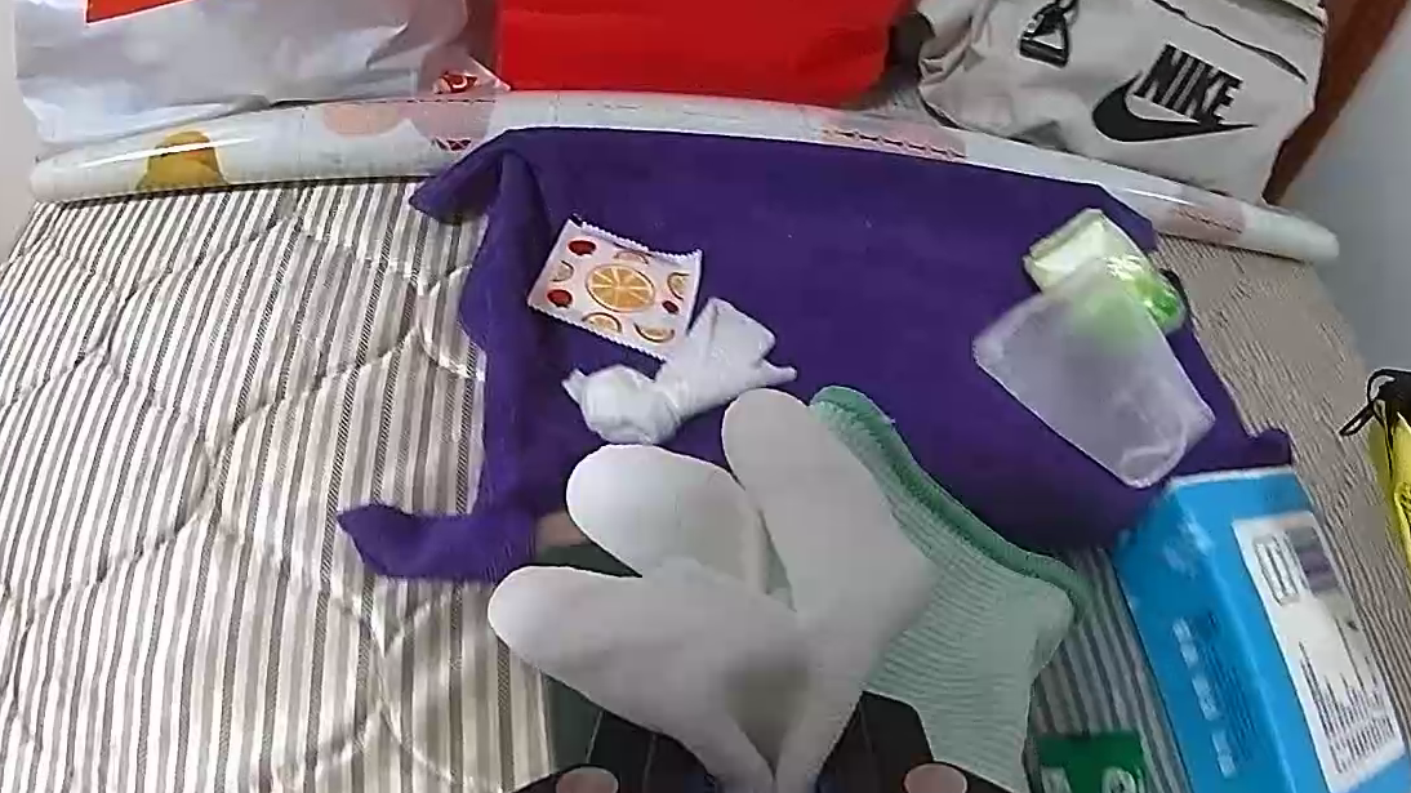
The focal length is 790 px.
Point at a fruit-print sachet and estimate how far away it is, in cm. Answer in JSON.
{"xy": [619, 285], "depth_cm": 32.2}
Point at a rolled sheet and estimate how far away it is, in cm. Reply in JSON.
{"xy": [277, 150], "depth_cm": 30.7}
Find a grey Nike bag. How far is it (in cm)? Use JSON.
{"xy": [1129, 53], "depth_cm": 41.1}
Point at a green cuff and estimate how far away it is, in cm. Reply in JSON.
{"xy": [971, 618], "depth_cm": 13.8}
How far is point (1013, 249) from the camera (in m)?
0.405
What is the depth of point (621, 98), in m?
0.359
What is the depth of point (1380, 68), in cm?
52.2
